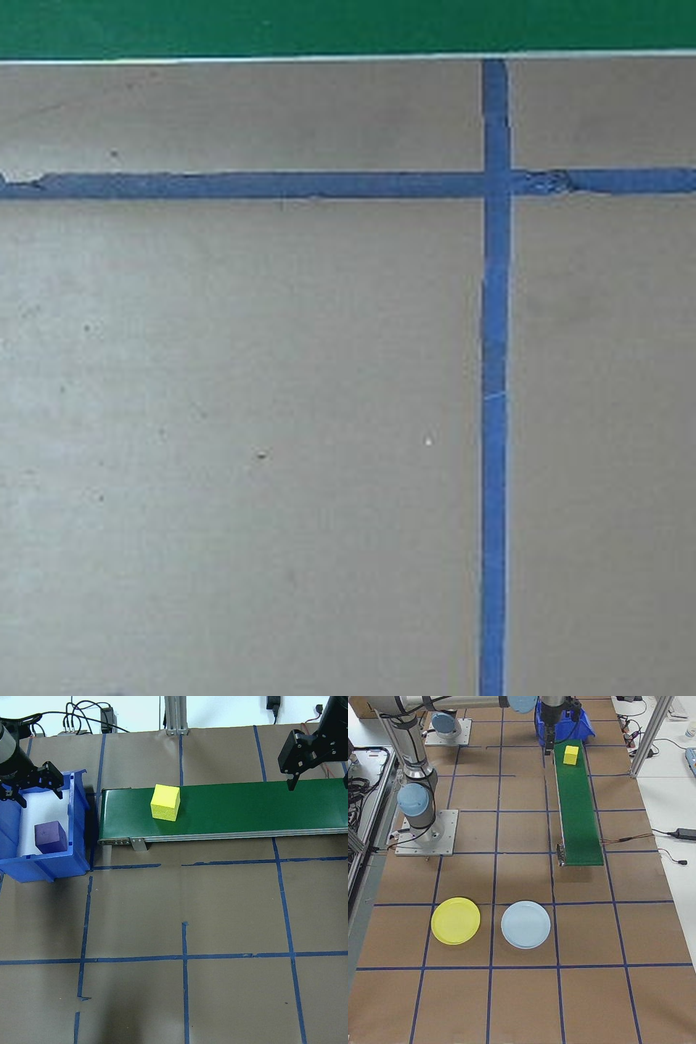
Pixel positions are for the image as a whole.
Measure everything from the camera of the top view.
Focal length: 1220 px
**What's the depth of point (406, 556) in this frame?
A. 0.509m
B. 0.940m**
A

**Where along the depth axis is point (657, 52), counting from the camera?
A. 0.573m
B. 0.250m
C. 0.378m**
C

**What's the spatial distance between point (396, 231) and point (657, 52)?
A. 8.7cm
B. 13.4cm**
B

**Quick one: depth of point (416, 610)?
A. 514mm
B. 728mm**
A

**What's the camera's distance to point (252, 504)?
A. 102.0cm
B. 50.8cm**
B

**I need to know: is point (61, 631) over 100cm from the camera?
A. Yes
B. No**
B

